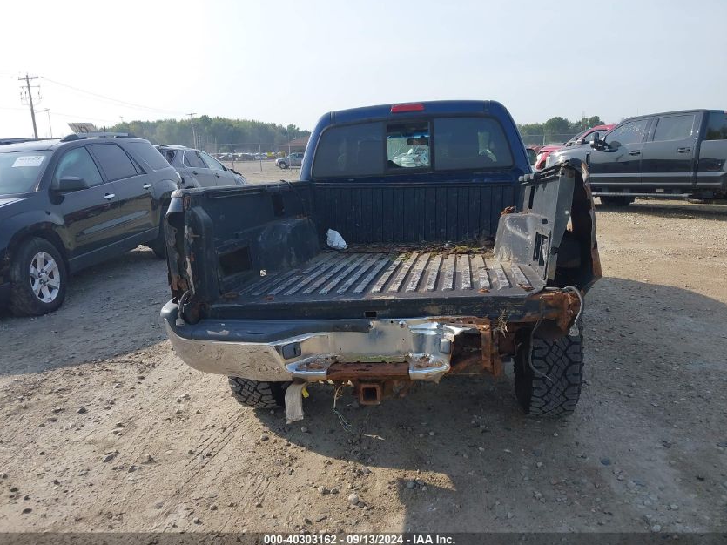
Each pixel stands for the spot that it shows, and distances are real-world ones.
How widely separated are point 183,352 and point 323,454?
99 cm

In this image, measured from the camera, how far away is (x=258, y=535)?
2.38m

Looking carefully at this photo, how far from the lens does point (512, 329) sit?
8.54 ft

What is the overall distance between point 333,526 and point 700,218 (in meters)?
10.3

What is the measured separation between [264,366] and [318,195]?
2.28 meters

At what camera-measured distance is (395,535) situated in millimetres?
2337

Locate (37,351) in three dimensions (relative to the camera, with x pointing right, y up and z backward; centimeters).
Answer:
(-292, -71, -472)

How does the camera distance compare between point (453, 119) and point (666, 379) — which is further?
point (453, 119)

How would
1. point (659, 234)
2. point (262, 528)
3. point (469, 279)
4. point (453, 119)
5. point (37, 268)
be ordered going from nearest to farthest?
point (262, 528) → point (469, 279) → point (453, 119) → point (37, 268) → point (659, 234)

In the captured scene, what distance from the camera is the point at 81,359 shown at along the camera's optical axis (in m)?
4.51

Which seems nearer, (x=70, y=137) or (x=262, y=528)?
(x=262, y=528)

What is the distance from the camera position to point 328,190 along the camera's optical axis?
453 cm

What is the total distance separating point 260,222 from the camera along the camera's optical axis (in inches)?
142

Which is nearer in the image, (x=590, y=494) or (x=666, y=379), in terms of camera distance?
(x=590, y=494)

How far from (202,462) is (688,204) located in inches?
496

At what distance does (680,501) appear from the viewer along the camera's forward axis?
2458 mm

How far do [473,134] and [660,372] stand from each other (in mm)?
2319

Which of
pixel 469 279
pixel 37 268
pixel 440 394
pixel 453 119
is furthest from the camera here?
pixel 37 268

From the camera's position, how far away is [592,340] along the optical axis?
4380 mm

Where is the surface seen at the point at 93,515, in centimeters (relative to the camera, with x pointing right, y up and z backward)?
(-132, -119, -257)

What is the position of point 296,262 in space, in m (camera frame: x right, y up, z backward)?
(-0.49, 0.07, -3.83)

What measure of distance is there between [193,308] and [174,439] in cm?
101

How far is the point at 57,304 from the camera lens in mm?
5828
